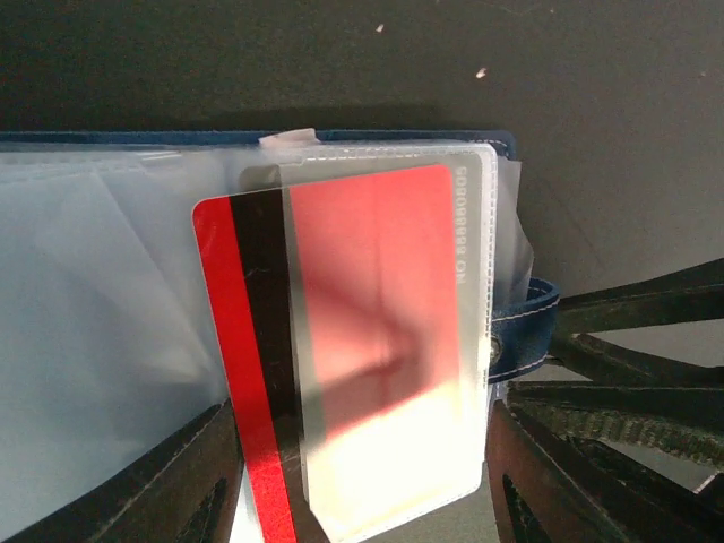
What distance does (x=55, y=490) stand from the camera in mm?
82

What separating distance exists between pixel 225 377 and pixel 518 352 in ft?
0.249

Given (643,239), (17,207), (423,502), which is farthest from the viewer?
(643,239)

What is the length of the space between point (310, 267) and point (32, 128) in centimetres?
5.1

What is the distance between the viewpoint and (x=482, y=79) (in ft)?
0.379

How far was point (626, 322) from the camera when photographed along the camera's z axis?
0.126 meters

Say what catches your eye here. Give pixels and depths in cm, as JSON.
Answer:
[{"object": "red card", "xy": [242, 322], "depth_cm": 8.1}]

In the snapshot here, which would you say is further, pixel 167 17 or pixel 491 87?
pixel 491 87

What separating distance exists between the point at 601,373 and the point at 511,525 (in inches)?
3.01

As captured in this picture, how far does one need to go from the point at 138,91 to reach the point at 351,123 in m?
0.043

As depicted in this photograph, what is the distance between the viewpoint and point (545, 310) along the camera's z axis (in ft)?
0.395

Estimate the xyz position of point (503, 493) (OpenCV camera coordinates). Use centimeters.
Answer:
(2.7, 4.2, 8.4)

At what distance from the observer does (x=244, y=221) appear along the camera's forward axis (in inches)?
3.02

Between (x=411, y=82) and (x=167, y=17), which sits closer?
(x=167, y=17)

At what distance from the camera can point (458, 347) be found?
0.107 m

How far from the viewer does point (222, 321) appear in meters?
0.079

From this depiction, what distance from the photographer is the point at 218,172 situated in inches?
3.01

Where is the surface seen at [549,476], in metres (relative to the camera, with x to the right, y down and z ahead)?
(0.027, 0.030, 0.064)
